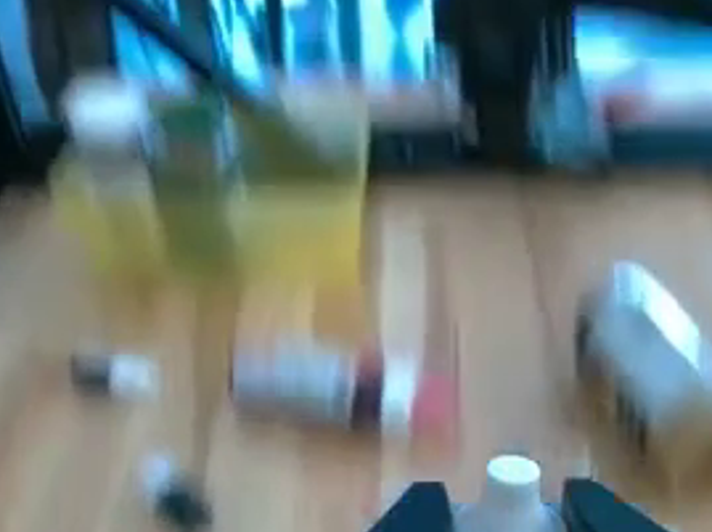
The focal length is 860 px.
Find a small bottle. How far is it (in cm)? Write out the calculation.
Pixel: (300, 382)
Edge pixels: (231, 372), (454, 404)
Span in the image = sqrt((454 - 231)^2 + (404 - 372)^2) = 225 px
Real span: about 11.8 cm
Depth = focal length * real span / span in the image = 860 * 11.8 / 225 = 45.1 cm
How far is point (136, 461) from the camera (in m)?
0.43
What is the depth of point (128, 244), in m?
0.52
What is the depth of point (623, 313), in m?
0.44
